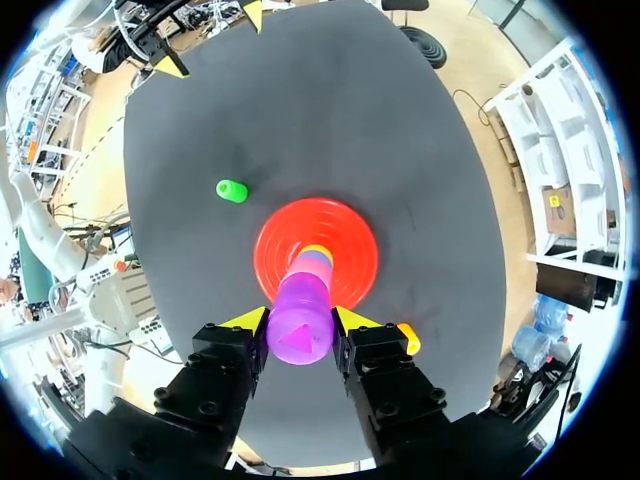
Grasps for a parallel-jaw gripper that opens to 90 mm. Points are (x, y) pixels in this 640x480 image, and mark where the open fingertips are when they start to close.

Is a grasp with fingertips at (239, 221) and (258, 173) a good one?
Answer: No

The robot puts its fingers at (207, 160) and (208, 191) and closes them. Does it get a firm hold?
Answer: No

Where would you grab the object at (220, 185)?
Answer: [[229, 207], [240, 176]]

